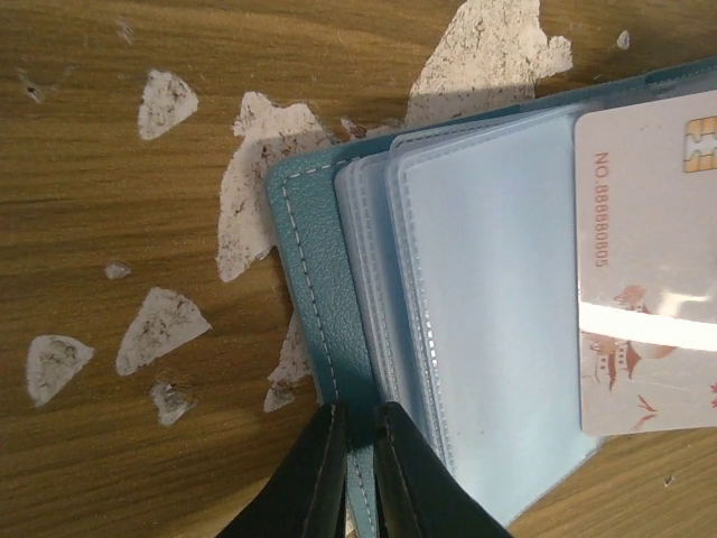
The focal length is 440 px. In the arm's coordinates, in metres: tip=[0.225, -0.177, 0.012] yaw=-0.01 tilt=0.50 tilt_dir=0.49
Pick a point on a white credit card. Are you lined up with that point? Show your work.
White credit card: pixel (645, 157)
Going straight down, the gripper lands at: (360, 431)
Gap right in the image ≈ 0.061 m
Gap up in the image ≈ 0.057 m
Image right, in the arm's axes = (cos(yaw), sin(yaw)) = (cos(-0.01), sin(-0.01)) = (1.000, -0.010)
Image up, in the arm's axes = (-sin(yaw), cos(yaw)) = (0.010, 1.000)
Move = gap right × image right + gap up × image up = 0.061 × (1.000, -0.010) + 0.057 × (0.010, 1.000) = (0.062, 0.056) m
Target = tip + move = (0.225, -0.177) + (0.062, 0.056) = (0.287, -0.121) m
Length of the move = √(0.062² + 0.056²) = 0.084 m
Lined up (within 0.02 m)? 0.084 ≥ 0.02, so no
